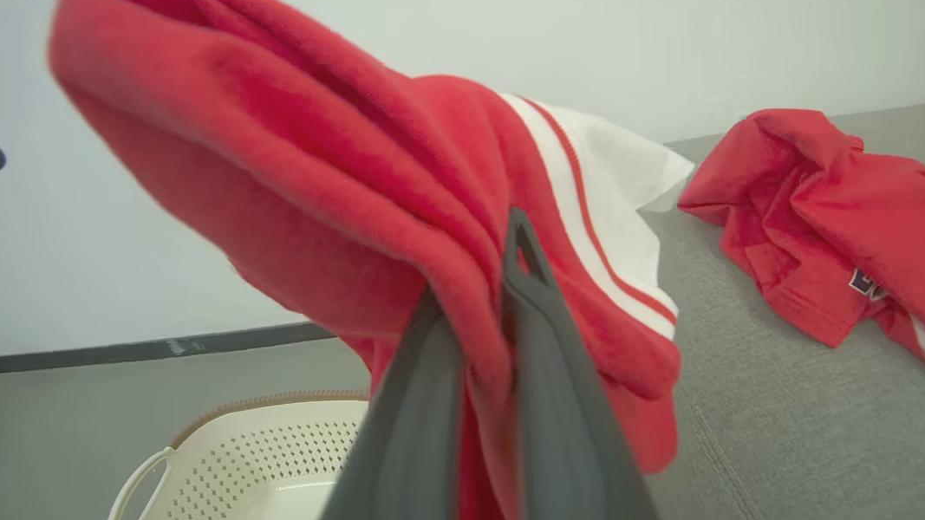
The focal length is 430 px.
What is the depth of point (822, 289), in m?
0.248
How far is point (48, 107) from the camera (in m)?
0.596
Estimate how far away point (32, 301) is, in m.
0.776
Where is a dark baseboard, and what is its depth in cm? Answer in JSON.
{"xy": [255, 338], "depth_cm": 81.2}
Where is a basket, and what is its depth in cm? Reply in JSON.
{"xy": [255, 459], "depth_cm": 55.7}
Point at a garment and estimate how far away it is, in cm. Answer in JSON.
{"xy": [860, 238], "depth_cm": 23.4}
